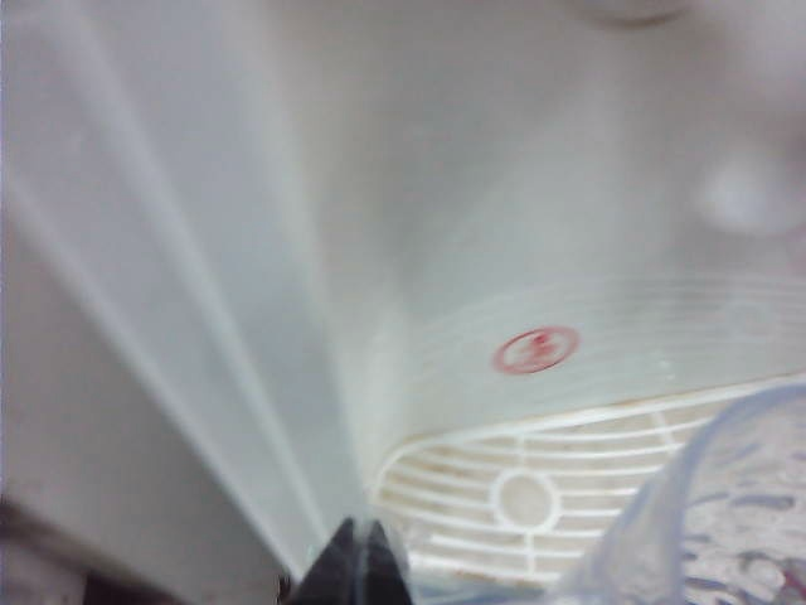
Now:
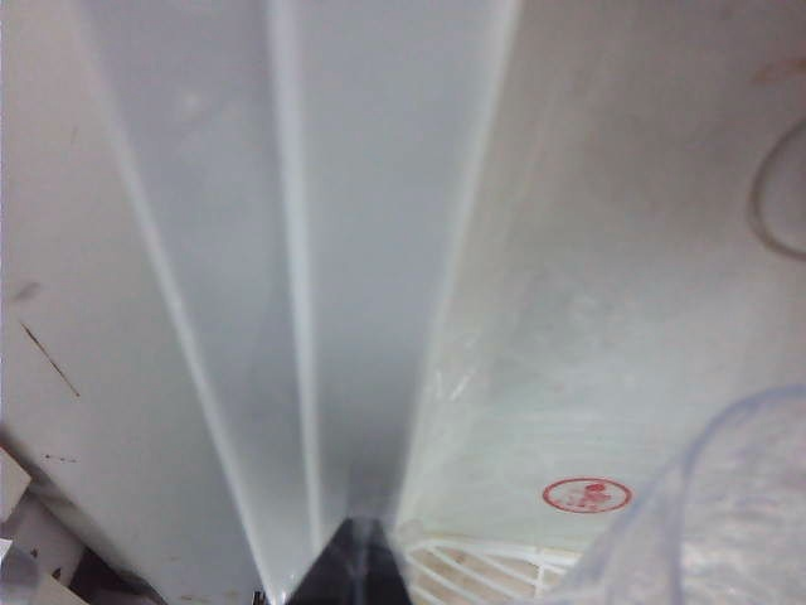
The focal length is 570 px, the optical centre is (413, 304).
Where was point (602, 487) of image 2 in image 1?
[547, 337]
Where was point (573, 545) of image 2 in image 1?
[542, 408]
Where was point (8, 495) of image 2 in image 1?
out of view
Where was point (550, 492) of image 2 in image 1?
[502, 358]
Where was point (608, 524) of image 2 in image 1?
[566, 376]
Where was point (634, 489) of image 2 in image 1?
[577, 331]
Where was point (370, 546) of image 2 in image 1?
on the gripper
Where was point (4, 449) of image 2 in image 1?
out of view
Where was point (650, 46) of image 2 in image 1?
out of view
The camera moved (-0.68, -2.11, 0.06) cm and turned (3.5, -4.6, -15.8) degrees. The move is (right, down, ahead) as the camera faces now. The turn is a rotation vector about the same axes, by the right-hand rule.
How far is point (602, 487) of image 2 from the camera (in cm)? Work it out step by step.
Match in image 1: (547, 337)
Lens distortion: small
Without the rotation = (547, 337) rotated by (-3.5, 4.6, 15.8) degrees = (577, 416)
Shift in y = 416 − 487 = -71 px
Pixels from centre = 416 − 304 = 112 px
Depth = (focal length × move down − pixels from centre × move ahead) / shift = (570 × (-2.11) − 112 × 0.06) / (-71) = (-1202.7 − 6.72) / (-71) = -1209.42 / (-71) = 17.0 cm
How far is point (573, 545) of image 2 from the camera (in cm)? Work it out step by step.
Match in image 1: (542, 408)
Lens distortion: small
Without the rotation = (542, 408) rotated by (-3.5, 4.6, 15.8) degrees = (553, 485)
Shift in y = 485 − 545 = -60 px
Pixels from centre = 485 − 304 = 181 px
Depth = (focal length × move down − pixels from centre × move ahead) / shift = (570 × (-2.11) − 181 × 0.06) / (-60) = (-1202.7 − 10.86) / (-60) = -1213.56 / (-60) = 20.2 cm
